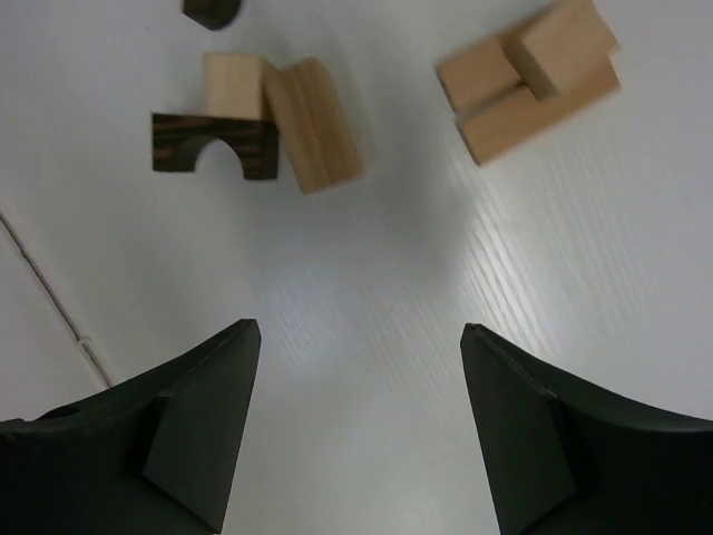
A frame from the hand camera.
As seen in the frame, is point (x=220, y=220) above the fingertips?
Yes.
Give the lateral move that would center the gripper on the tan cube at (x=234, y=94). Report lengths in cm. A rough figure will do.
Left by 6cm.
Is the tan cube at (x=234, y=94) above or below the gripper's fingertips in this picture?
Above.
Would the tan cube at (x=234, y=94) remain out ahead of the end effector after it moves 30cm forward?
No.
